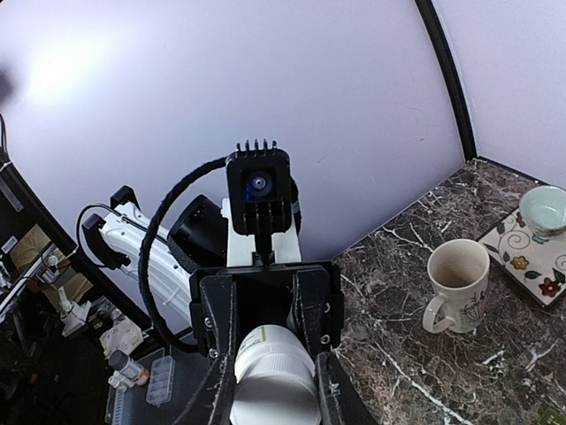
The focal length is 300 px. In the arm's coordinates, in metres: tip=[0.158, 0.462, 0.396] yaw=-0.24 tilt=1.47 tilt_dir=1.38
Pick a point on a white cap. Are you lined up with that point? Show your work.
White cap: at (276, 391)
Going straight down, the gripper lands at: (275, 367)
Error right in the picture ≈ 0.004 m
Error up in the picture ≈ -0.013 m
Picture right, in the arm's axes = (cos(yaw), sin(yaw)) = (cos(-0.24), sin(-0.24)) = (0.971, -0.238)
Picture up, in the arm's axes = (-sin(yaw), cos(yaw)) = (0.238, 0.971)
Move = error right × picture right + error up × picture up = 0.004 × (0.971, -0.238) + (-0.013) × (0.238, 0.971) = (0.001, -0.014) m
Target = tip + move = (0.158, 0.462) + (0.001, -0.014) = (0.159, 0.448) m
Distance to move = √(0.001² + (-0.014)²) = 0.014 m
Lined up (within 0.02 m)? 0.014 < 0.02, so yes
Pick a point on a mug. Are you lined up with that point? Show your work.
Mug: at (458, 265)
Going straight down, the gripper lands at: (275, 367)
Error right in the picture ≈ 0.157 m
Error up in the picture ≈ 0.244 m
Picture right, in the arm's axes = (cos(yaw), sin(yaw)) = (cos(-0.24), sin(-0.24)) = (0.971, -0.238)
Picture up, in the arm's axes = (-sin(yaw), cos(yaw)) = (0.238, 0.971)
Move = error right × picture right + error up × picture up = 0.157 × (0.971, -0.238) + 0.244 × (0.238, 0.971) = (0.211, 0.200) m
Target = tip + move = (0.158, 0.462) + (0.211, 0.200) = (0.369, 0.662) m
Distance to move = √(0.211² + 0.200²) = 0.291 m
Lined up (within 0.02 m)? 0.291 ≥ 0.02, so no
